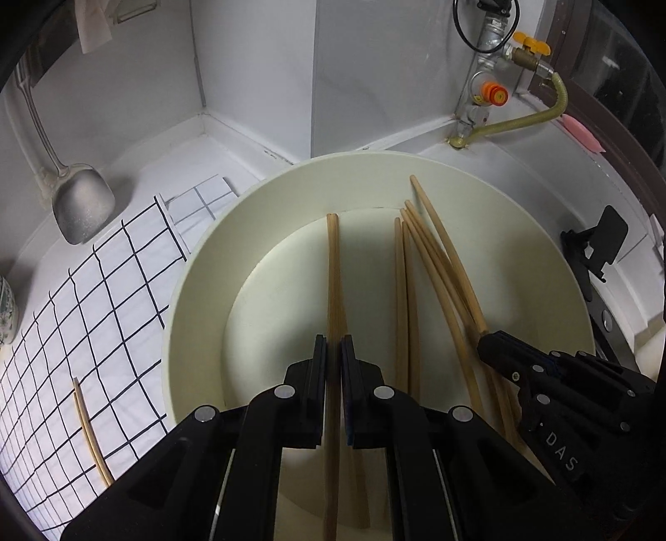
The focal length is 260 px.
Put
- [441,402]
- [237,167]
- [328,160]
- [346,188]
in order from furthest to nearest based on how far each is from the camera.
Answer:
[237,167] > [346,188] > [328,160] > [441,402]

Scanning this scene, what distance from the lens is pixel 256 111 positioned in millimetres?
224

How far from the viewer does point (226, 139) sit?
0.971 ft

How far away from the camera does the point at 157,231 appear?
0.215 m

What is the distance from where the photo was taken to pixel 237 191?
25.7 cm

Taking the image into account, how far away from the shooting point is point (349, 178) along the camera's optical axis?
0.194 meters

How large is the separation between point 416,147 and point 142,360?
0.402 metres

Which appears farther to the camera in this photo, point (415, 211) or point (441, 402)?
point (415, 211)

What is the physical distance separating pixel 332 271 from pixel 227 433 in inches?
5.44

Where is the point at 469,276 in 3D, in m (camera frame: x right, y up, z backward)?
(0.119, 0.002, -0.199)

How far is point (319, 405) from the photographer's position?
0.074 meters

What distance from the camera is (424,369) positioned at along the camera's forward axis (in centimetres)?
15.9

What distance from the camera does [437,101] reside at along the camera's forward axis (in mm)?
277

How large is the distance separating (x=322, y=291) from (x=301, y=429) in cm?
12.3

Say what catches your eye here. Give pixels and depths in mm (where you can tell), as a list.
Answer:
- white cloth (104, 291)
- cream bowl (200, 291): 132 mm
- yellow hose (520, 121): 232 mm
- grey metal spatula (83, 208)

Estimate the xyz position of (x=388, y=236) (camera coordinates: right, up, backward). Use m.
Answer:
(0.048, 0.036, -0.211)

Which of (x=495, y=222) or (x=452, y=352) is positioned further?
(x=495, y=222)

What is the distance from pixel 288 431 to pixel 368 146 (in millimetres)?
273
